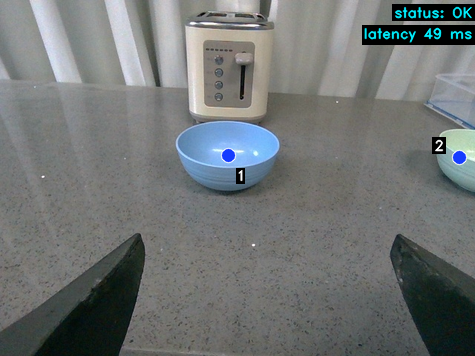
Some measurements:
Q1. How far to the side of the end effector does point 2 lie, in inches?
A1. 11 to the right

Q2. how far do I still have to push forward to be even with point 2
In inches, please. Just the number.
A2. 11

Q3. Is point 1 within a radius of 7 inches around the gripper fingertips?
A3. no

